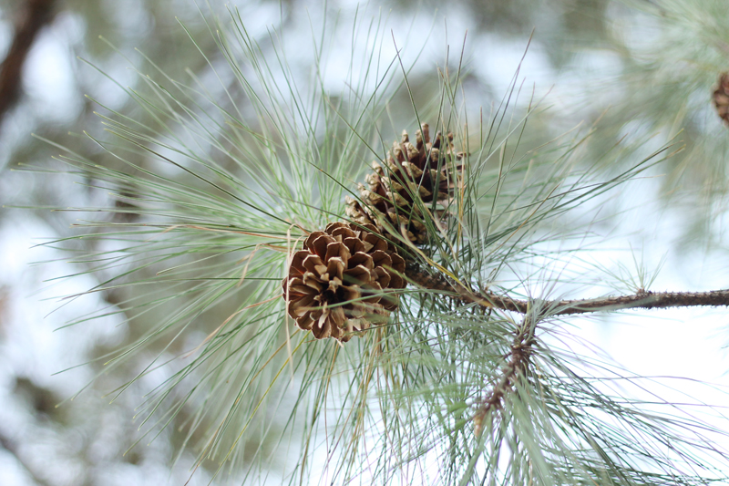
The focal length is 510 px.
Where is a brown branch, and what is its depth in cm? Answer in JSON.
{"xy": [508, 372], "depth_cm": 23.9}
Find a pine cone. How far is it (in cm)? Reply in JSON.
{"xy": [343, 281], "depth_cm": 27.2}
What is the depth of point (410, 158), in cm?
30.7
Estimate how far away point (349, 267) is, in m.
0.27
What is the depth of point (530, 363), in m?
0.26
